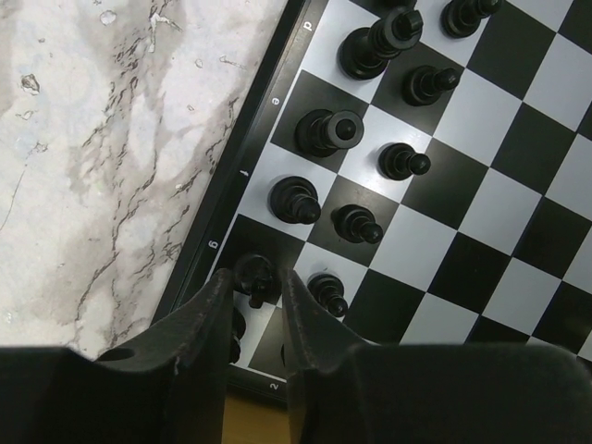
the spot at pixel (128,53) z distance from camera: 16.2 centimetres
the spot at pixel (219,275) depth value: 13.5 centimetres
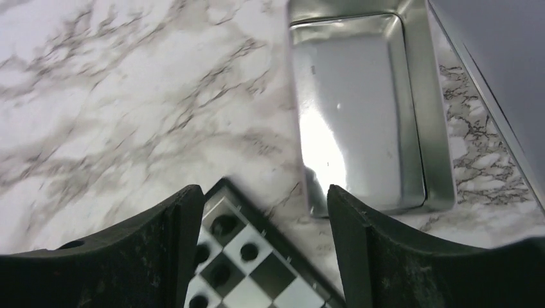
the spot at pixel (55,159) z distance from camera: 28.1 centimetres
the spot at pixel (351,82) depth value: 27.0 centimetres
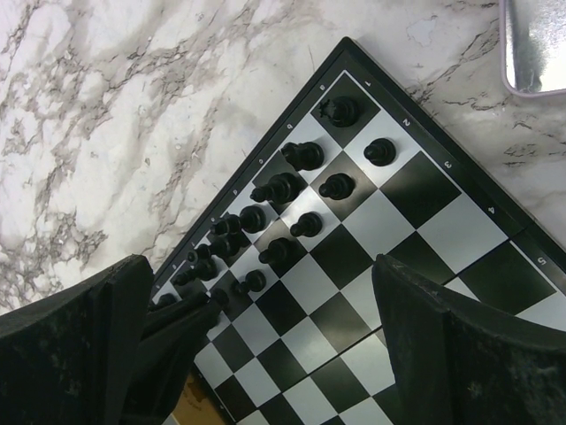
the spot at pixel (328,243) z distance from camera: 24.6 centimetres
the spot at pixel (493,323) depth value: 8.0 centimetres
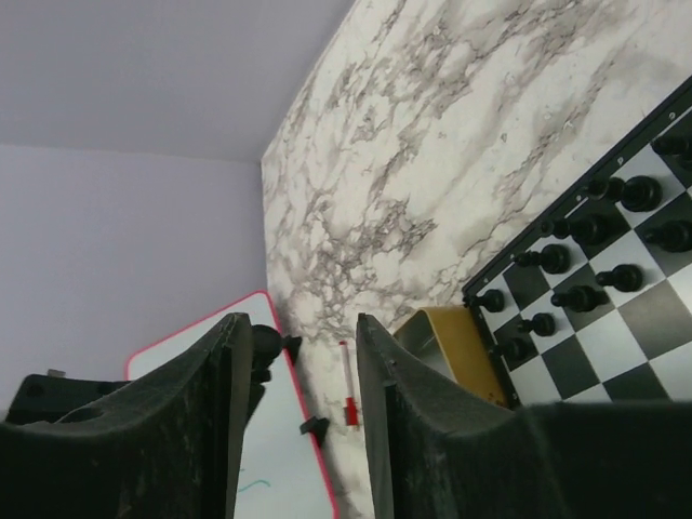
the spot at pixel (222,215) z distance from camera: 98.8 centimetres
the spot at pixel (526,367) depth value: 32.7 centimetres
